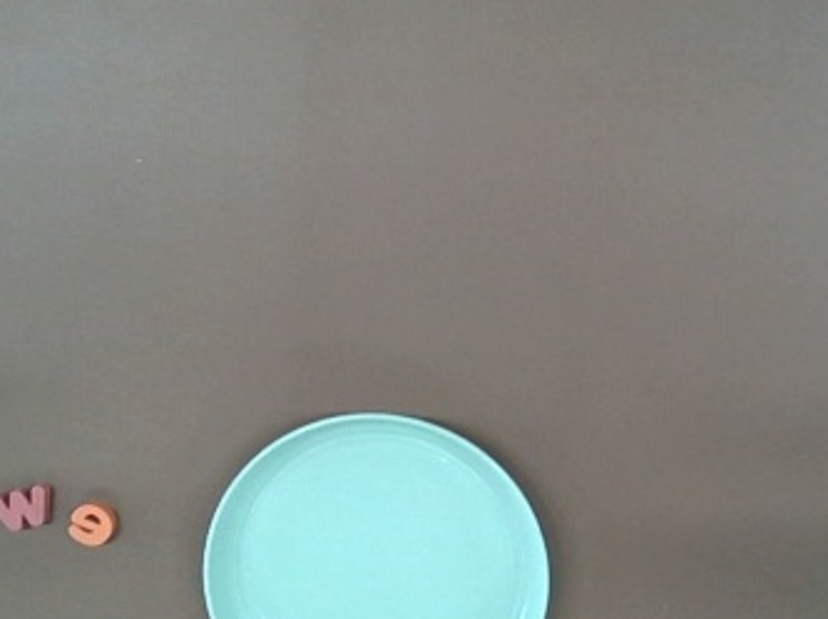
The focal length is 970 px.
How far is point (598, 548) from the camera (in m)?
0.56
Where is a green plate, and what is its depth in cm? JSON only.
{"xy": [376, 575], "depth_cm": 56.8}
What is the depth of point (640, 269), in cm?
53.9
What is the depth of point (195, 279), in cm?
55.2
